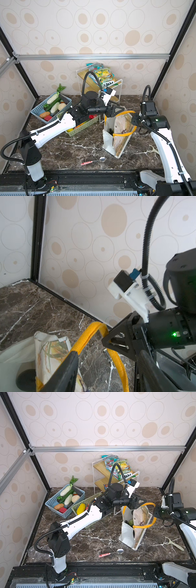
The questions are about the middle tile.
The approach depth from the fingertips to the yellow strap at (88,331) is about 8.4 centimeters.
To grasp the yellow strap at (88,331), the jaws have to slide left.
